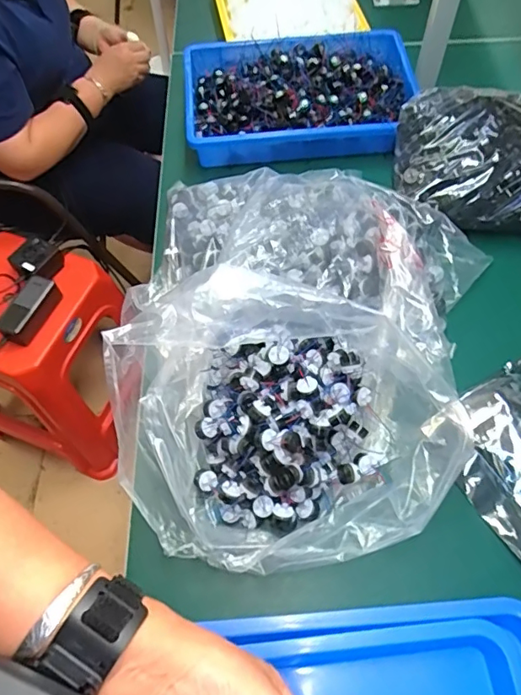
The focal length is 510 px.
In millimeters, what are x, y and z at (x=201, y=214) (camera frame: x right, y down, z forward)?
(-80, -181, 697)

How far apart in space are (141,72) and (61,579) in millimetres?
1060

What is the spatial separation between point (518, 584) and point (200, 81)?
89.5cm

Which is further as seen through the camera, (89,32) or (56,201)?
(89,32)

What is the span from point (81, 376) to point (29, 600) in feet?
4.068

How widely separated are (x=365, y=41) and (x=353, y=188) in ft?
1.283

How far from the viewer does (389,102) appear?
0.817 metres

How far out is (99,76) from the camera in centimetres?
108.2

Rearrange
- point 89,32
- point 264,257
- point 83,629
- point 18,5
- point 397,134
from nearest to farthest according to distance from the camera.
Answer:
point 83,629, point 264,257, point 397,134, point 18,5, point 89,32

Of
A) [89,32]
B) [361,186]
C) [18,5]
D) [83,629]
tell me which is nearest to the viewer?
[83,629]

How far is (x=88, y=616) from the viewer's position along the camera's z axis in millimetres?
273

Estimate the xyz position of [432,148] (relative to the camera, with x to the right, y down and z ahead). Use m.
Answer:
(0.242, -0.279, 0.720)

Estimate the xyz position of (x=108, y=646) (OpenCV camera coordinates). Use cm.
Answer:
(-8.0, 15.7, 26.9)

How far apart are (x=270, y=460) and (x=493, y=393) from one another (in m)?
0.272

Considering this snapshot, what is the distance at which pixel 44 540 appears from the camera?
29.4 cm

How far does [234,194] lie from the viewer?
71.1cm

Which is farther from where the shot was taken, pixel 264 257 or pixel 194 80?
pixel 194 80

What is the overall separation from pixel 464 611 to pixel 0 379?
896 mm

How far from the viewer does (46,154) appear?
103.7 cm

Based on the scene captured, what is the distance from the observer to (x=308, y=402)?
52.6 cm

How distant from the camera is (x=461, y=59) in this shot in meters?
0.997

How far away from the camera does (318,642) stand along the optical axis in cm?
47.1

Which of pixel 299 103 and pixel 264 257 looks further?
pixel 299 103
